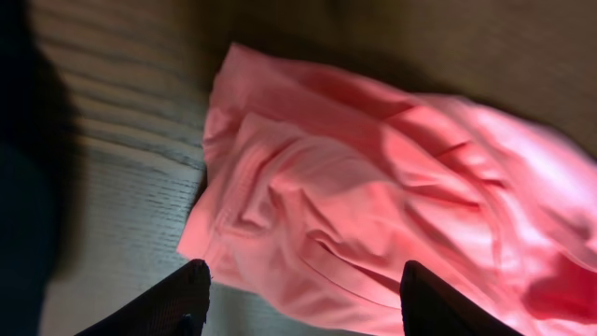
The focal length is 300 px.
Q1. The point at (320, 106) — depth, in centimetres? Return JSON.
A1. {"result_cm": 16.2}

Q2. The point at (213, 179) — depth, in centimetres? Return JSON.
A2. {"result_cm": 16.1}

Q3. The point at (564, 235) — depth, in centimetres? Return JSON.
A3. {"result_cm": 22.0}

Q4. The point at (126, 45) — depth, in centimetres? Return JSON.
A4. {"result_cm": 14.5}

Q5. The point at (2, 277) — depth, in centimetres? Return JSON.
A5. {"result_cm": 13.2}

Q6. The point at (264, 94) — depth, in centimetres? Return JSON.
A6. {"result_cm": 15.6}

